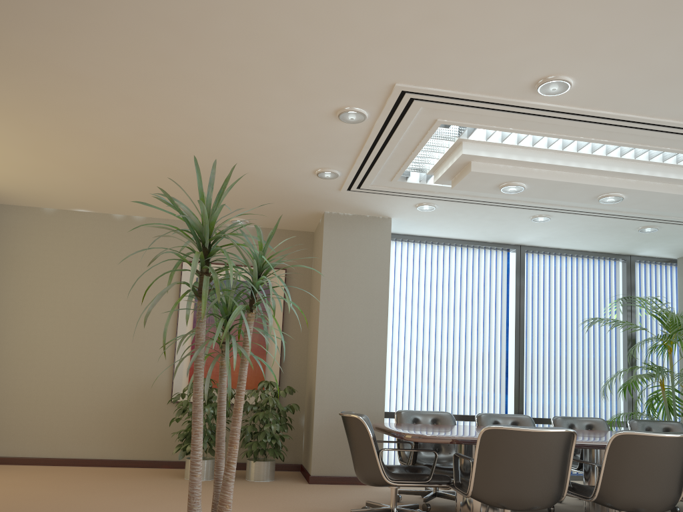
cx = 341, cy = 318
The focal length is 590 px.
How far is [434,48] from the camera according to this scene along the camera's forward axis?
3439 millimetres

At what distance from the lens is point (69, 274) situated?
7.07 m

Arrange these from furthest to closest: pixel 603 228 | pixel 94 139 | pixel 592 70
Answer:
pixel 603 228 > pixel 94 139 > pixel 592 70

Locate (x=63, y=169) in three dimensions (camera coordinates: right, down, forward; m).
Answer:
(-2.72, -1.46, 5.75)

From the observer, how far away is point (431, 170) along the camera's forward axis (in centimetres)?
533

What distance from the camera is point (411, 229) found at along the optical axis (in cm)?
731

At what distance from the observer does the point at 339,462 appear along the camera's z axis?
645 cm

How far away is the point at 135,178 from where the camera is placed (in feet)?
19.4

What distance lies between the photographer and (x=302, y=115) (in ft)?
14.3

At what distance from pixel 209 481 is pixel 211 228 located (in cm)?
424

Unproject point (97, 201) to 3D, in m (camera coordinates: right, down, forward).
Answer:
(-2.80, -1.34, 6.75)

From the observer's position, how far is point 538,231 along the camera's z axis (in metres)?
7.14

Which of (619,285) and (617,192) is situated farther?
(619,285)

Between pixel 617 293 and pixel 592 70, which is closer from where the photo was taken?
pixel 592 70

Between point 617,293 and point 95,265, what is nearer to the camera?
point 95,265

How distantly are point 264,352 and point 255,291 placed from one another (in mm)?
4695

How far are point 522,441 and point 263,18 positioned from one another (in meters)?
2.92

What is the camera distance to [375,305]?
671 cm

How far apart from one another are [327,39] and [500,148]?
194 cm

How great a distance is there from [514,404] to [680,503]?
2092 mm

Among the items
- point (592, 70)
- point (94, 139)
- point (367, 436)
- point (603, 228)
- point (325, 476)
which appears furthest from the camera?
point (603, 228)

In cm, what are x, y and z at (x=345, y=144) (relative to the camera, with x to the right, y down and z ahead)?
(3, -144, 485)

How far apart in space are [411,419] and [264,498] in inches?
63.2
